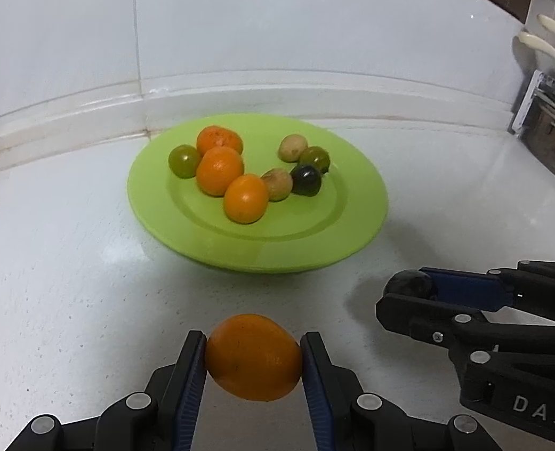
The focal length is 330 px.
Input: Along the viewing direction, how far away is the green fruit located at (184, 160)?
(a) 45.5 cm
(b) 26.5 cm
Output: b
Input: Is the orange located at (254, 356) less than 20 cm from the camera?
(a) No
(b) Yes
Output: b
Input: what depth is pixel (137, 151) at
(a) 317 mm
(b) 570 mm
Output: a
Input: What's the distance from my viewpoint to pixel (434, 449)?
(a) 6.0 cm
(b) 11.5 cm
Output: a
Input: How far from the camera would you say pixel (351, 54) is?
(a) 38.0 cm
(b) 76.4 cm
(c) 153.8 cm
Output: a
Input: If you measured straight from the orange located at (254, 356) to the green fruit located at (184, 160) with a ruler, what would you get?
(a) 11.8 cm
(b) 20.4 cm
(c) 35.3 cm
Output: b
